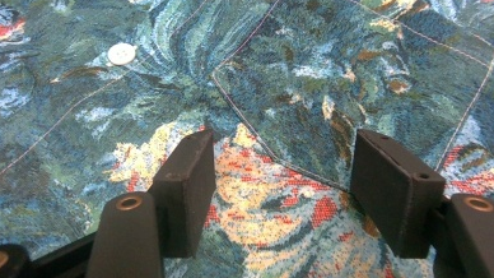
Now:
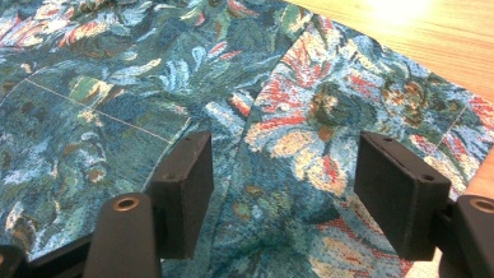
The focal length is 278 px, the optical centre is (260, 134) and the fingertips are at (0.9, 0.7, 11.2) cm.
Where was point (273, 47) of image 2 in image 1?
out of view
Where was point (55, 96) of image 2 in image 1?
out of view
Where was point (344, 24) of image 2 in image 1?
out of view
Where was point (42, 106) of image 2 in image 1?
[330, 6]
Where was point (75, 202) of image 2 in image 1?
[379, 108]
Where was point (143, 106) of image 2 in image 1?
[448, 27]
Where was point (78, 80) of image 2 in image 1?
out of view
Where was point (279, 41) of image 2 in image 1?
out of view
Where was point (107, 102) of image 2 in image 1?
[411, 15]
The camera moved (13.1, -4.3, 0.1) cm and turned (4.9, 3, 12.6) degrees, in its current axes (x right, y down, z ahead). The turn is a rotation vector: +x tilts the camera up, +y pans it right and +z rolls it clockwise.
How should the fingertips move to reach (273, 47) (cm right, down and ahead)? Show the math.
In image 1: out of view, so can't triangulate
Estimated depth ≈ 17.3 cm
Right of the camera = (x - centre x) · depth / focal length = (273 - 260) · 17.3 / 278 = 0.8 cm
Down from the camera = (y - centre y) · depth / focal length = (47 - 134) · 17.3 / 278 = -5.4 cm
From the fingertips = (right, down, depth) - fingertips = (0.8, -5.4, 17.3) - (0.9, 0.7, 11.2) = (-0.1, -6.1, 6.1) cm
Between the fingers? no
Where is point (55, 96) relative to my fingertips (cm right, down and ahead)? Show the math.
In image 1: out of view, so can't triangulate
Estimated depth ≈ 14.9 cm
Right of the camera = (x - centre x) · depth / focal length = (55 - 260) · 14.9 / 278 = -11.0 cm
Down from the camera = (y - centre y) · depth / focal length = (96 - 134) · 14.9 / 278 = -2.0 cm
From the fingertips = (right, down, depth) - fingertips = (-11.0, -2.0, 14.9) - (0.9, 0.7, 11.2) = (-11.9, -2.7, 3.7) cm
Between the fingers? no
